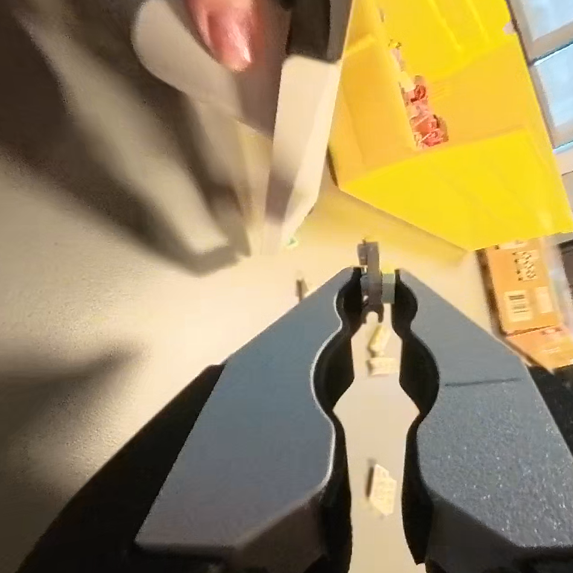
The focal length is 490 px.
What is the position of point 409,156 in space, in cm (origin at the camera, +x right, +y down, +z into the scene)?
(6.0, -6.1, 22.7)

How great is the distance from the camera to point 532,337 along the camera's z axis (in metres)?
0.488

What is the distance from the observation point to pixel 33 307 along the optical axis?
125 millimetres

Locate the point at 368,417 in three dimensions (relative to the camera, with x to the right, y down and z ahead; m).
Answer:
(0.040, 0.062, 0.223)

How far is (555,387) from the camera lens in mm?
81

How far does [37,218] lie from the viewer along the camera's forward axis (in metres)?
0.133

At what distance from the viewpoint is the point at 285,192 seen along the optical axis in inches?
6.18

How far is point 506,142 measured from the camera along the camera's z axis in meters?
0.217

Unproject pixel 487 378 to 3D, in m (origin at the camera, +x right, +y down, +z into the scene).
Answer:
(0.039, 0.017, 0.086)

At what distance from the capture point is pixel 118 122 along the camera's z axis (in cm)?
16.4

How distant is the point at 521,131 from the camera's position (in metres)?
0.208

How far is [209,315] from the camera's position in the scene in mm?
167

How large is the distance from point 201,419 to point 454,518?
0.149 ft
